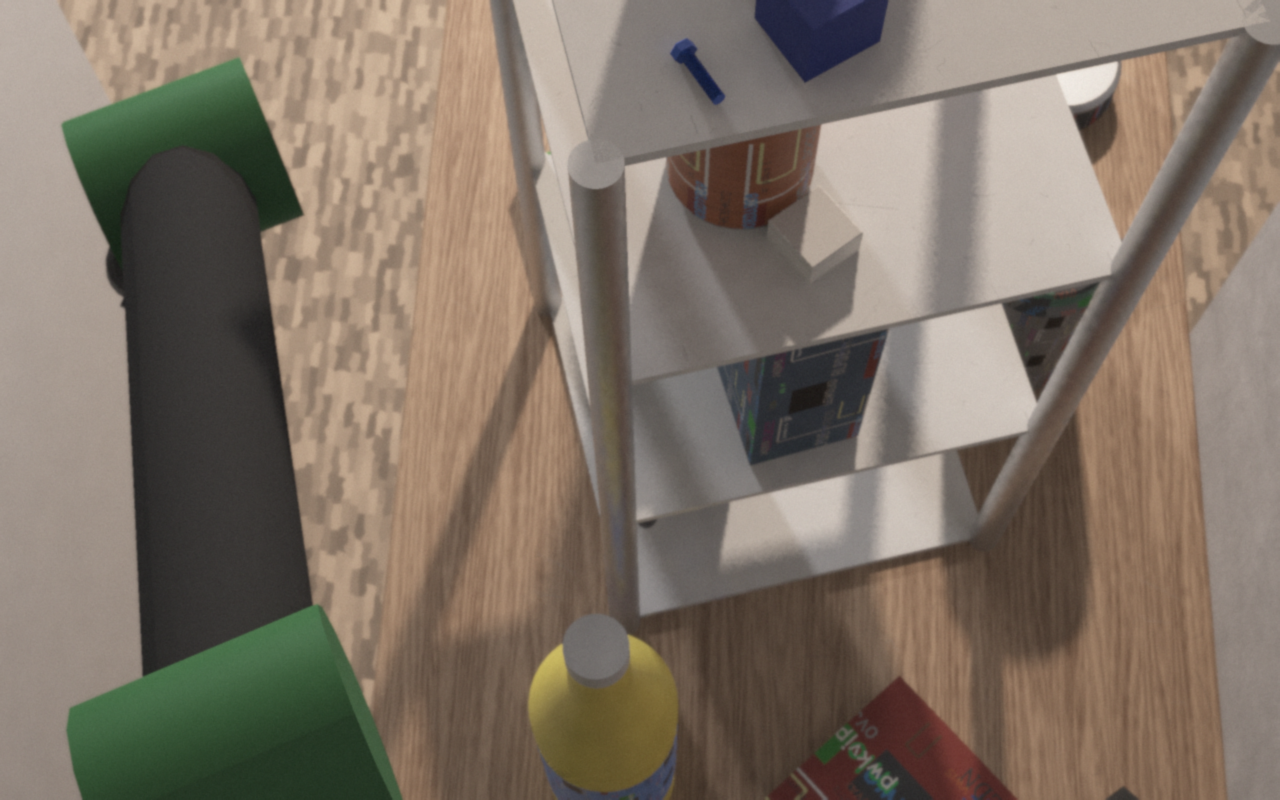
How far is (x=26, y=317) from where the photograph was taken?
1.313 m

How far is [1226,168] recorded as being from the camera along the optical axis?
6.924ft

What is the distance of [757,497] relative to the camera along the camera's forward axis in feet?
3.651

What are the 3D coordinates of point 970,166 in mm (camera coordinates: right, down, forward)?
(148, -105, 780)

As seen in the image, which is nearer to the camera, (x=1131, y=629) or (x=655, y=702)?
(x=655, y=702)

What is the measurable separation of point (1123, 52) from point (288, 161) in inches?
65.40

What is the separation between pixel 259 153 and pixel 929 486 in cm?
53.6

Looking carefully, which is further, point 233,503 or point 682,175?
point 682,175

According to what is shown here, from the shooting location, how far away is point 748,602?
3.582ft

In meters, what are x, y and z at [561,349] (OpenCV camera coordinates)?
(-0.052, -0.034, 1.154)

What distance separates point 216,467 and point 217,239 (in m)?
0.131

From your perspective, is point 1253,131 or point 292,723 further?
point 1253,131

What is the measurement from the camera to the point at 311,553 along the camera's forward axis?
1.933m

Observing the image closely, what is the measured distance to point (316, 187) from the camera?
6.929 feet

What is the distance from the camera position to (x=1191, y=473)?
1.122 meters

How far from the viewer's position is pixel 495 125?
4.026 feet

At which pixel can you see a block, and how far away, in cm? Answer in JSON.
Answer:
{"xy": [814, 234], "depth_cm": 74.9}

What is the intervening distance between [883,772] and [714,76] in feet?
1.872
